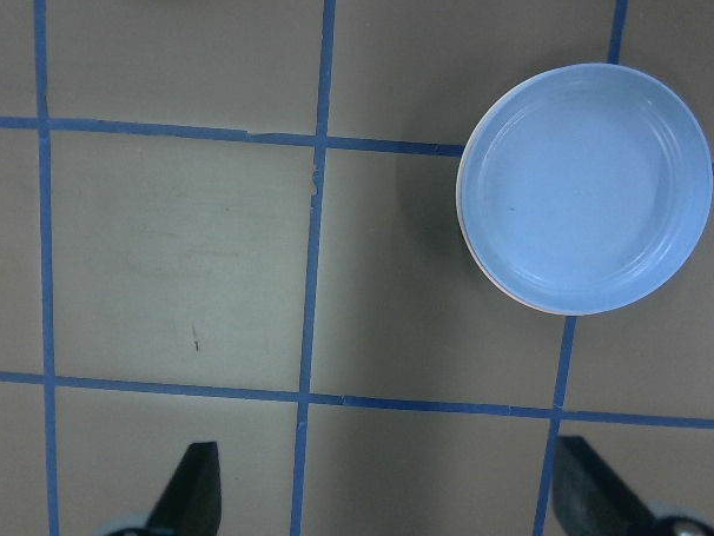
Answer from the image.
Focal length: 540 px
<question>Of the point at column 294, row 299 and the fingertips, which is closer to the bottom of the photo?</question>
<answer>the fingertips</answer>
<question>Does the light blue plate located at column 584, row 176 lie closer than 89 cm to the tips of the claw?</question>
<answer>yes</answer>
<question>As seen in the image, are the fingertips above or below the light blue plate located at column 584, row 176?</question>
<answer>below</answer>
